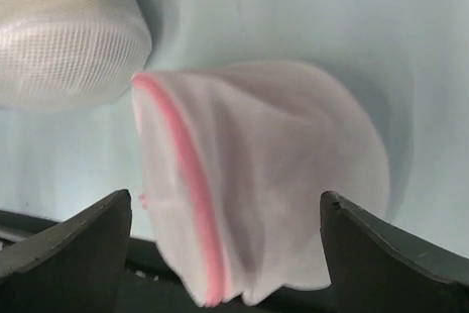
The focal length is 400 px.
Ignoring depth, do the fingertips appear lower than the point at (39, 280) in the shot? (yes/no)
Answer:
no
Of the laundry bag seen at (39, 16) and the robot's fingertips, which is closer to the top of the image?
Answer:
the laundry bag seen at (39, 16)
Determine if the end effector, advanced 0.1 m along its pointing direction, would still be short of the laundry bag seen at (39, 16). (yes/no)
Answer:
yes
